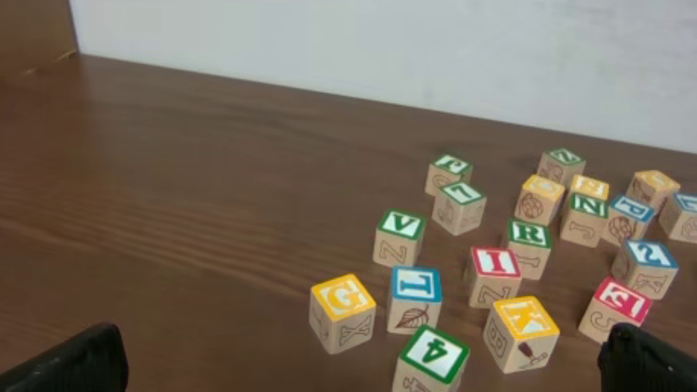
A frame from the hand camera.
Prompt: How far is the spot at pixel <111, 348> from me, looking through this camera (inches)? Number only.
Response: 4

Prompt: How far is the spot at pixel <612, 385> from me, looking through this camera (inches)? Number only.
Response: 4

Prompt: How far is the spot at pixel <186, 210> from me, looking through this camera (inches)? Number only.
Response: 16

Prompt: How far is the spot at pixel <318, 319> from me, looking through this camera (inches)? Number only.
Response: 12

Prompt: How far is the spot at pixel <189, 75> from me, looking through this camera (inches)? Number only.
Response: 26

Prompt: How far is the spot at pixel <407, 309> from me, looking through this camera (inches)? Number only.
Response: 12

